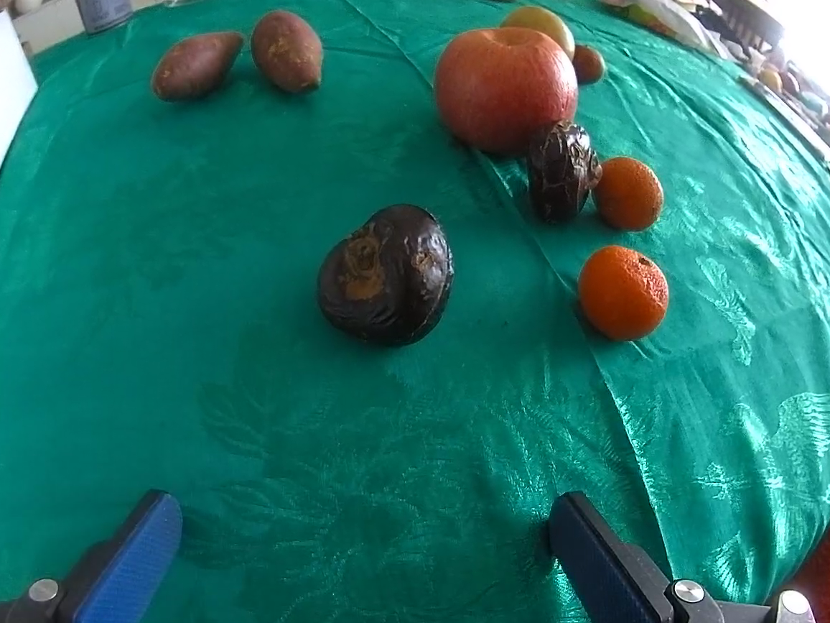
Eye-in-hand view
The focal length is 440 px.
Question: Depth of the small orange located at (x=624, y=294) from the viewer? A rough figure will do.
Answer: Approximately 5 inches.

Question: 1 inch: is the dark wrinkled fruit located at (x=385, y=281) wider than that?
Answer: Yes

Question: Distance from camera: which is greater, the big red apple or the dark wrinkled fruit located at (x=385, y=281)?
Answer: The big red apple is the more distant one.

